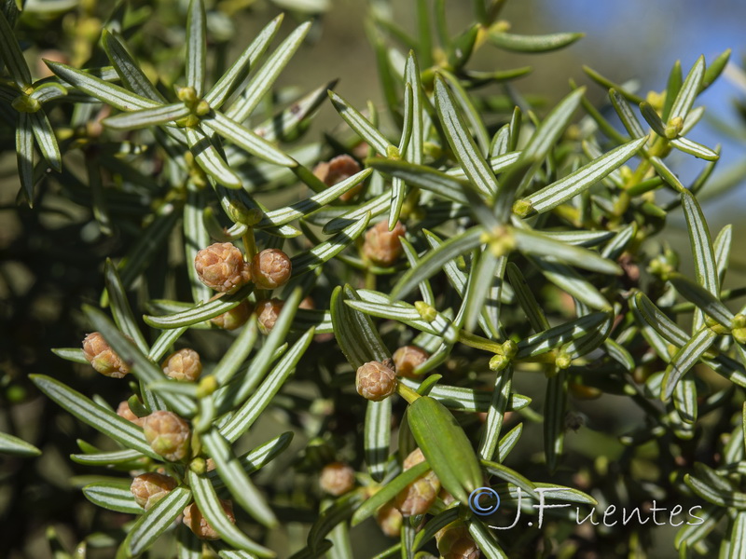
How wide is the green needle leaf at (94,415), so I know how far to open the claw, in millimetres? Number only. 2
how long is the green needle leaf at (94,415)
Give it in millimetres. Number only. 14
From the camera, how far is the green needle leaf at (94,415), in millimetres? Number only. 89
